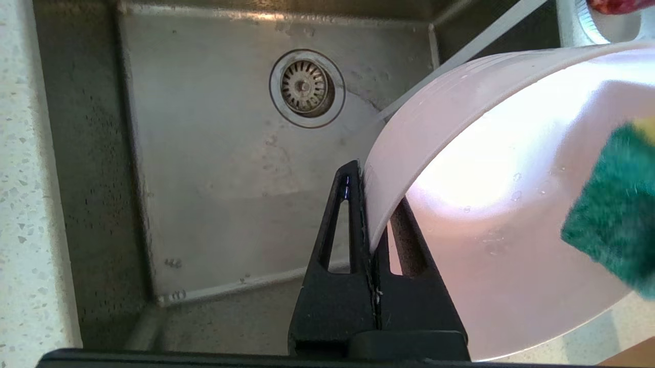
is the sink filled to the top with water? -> no, the sink isn't full of water.
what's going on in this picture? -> a black gripper is holding a pale, wet dish over a metal sink, with a green scrubbing sponge at the right edge.
Need depth of the point at (319, 101) from the camera. A rough figure will do. Use a full sentence. -> Along the camera's viewing axis, the point at (319, 101) is 0.51 metres out.
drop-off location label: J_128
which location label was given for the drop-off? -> J_128
please estimate depth for the bowl at (512, 214)
A rough figure will do. Use a full sentence. -> The distance between the lens and the bowl at (512, 214) is 0.18 metres.
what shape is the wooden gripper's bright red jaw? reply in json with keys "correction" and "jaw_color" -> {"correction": "the gripper's jaws aren't red or wooden-looking, they're black with cut-out openings", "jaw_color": "black"}
Please tell me whether the point at (543, 121) or the point at (195, 236) is farther from the camera. Use a full sentence. -> Between the point at (543, 121) and the point at (195, 236), the one lying at greater depth is the point at (195, 236).
